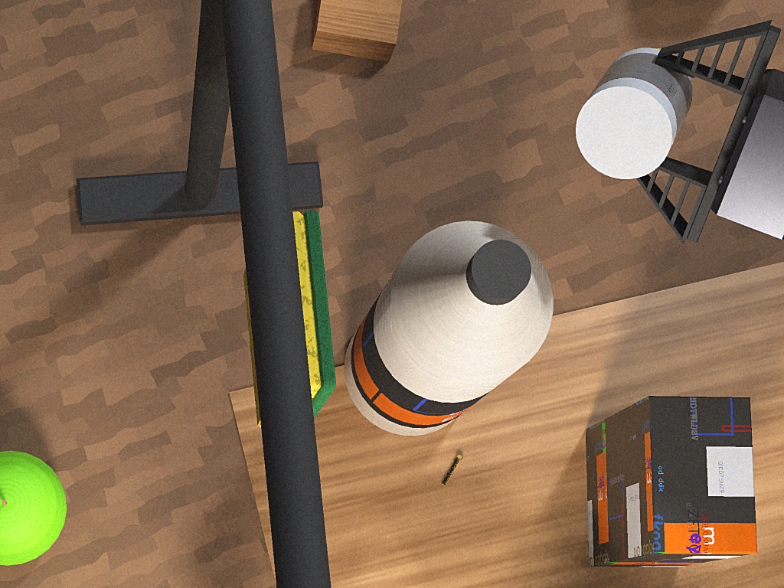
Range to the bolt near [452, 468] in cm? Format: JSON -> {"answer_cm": 116.5}
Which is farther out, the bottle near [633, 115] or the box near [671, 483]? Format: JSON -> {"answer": "box"}
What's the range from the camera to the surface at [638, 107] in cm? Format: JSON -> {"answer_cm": 85.7}
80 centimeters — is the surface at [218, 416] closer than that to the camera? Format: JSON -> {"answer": false}
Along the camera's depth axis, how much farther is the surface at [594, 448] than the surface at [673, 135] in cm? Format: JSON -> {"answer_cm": 29.8}
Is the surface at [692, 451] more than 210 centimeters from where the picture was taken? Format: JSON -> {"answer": false}
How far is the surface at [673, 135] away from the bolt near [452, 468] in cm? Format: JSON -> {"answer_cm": 37.1}
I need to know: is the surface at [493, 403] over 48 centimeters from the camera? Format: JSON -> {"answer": true}
